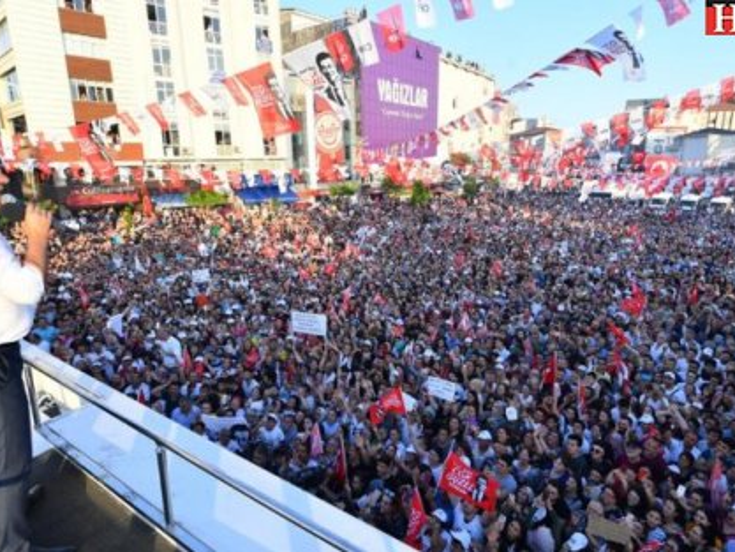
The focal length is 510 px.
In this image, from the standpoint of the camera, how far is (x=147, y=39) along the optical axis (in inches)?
1189

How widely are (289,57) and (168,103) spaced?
16.1ft

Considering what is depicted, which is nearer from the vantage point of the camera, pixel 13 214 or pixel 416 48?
pixel 13 214

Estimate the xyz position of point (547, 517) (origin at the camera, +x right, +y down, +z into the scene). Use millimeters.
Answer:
(1860, 2497, 5212)

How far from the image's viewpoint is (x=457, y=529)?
204 inches

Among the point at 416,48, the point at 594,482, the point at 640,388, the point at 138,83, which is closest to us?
the point at 594,482

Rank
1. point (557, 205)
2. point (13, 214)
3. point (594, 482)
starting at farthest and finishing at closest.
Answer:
point (557, 205) → point (594, 482) → point (13, 214)

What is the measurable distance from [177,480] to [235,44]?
119 ft

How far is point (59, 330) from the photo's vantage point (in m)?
10.5

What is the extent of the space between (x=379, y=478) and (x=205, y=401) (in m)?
2.97

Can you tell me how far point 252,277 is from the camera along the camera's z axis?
15.1m

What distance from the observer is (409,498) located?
5.52 m

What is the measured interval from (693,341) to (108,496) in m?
10.8

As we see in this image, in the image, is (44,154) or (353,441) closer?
(353,441)

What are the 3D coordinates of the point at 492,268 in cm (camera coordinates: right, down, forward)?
(389, -22, 1569)

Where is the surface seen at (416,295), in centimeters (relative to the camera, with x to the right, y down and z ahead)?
(133, 52, 1355)

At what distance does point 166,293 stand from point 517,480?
10176mm

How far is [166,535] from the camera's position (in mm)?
2416

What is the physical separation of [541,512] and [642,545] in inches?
36.5

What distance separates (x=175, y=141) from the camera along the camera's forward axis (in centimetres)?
3128

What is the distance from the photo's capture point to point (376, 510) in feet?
18.3

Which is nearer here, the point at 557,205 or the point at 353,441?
the point at 353,441

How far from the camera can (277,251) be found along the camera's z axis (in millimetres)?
18925
